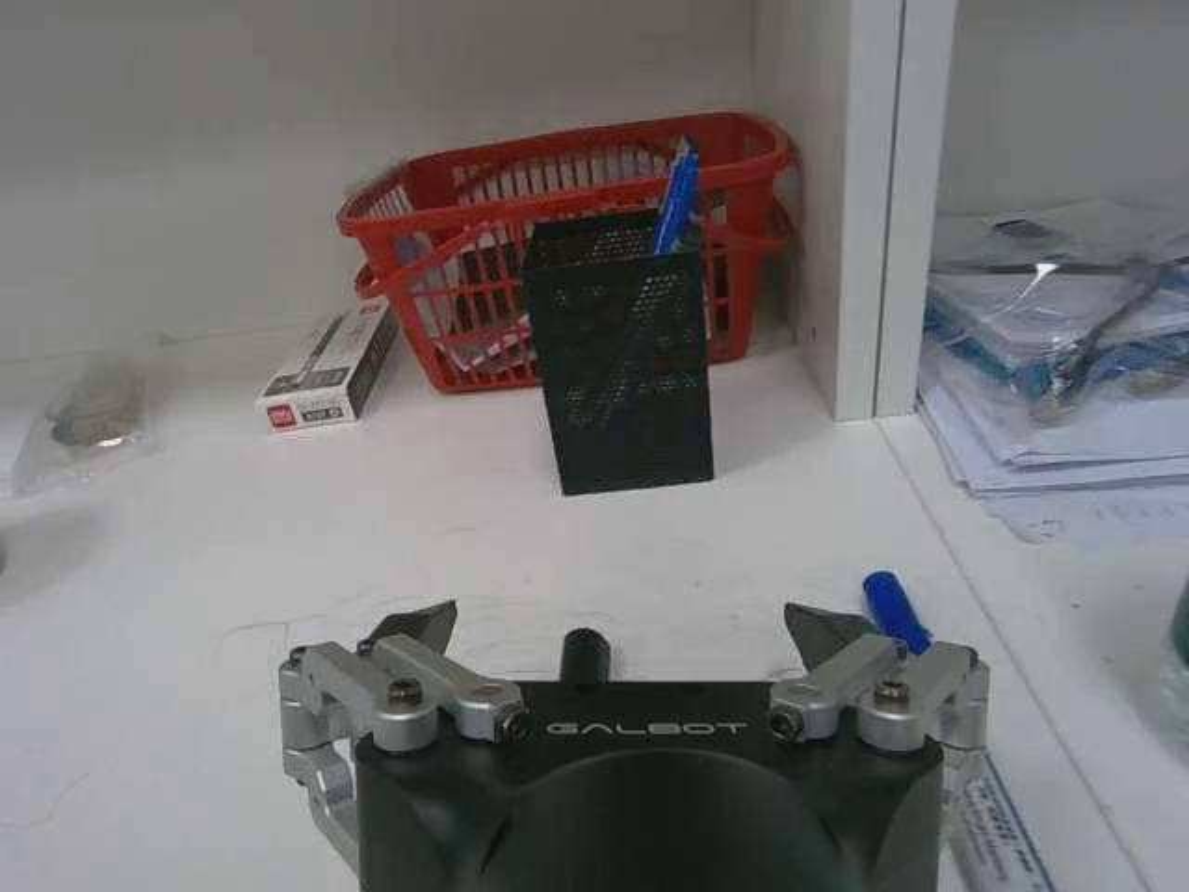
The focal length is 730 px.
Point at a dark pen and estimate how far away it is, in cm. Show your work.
Position in the image: (586, 649)
Edges: (561, 657), (610, 657)
Size in pixels = 610 - 561 = 49 px
Actual size ~ 1.7 cm
Distance = focal length * actual size / size in pixels = 730 * 1.7 / 49 = 25.3 cm
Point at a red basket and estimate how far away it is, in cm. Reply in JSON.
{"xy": [556, 203], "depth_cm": 35.7}
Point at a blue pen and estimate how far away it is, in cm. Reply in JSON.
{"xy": [890, 604], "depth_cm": 24.3}
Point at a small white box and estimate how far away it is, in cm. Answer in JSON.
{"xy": [335, 365], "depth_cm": 46.0}
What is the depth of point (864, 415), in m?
0.36
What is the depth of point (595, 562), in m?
0.30
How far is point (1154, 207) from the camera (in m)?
0.53
